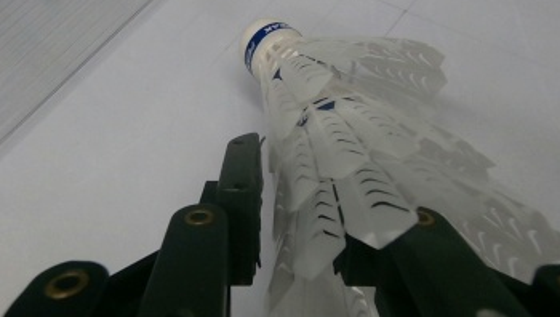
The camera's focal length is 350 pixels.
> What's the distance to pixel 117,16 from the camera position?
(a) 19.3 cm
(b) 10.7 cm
a
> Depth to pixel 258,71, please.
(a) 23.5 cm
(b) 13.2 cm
b
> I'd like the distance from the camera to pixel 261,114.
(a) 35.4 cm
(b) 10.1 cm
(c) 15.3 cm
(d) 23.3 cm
c
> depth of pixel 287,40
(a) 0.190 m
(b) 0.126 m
b
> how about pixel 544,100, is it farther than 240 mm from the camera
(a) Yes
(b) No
b
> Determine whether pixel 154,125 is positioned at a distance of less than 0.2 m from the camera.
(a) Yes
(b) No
a
